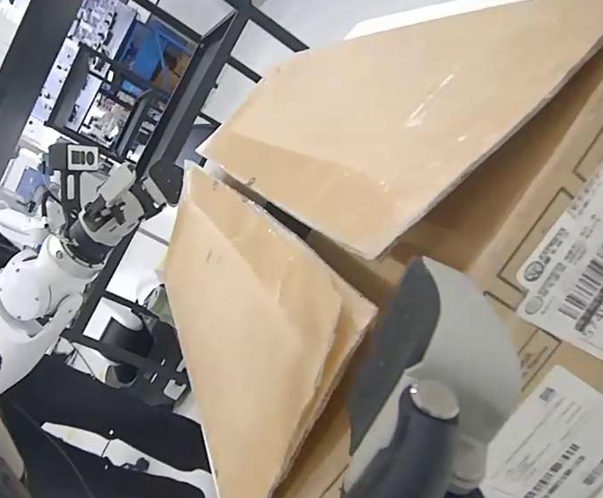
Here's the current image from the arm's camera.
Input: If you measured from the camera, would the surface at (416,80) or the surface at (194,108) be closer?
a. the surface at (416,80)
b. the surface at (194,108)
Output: a.
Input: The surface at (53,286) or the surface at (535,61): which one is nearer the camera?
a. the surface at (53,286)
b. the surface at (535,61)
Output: b.
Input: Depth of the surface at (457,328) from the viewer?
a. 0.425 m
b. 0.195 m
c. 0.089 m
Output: c.
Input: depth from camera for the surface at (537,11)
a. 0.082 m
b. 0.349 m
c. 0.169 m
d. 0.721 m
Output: c.
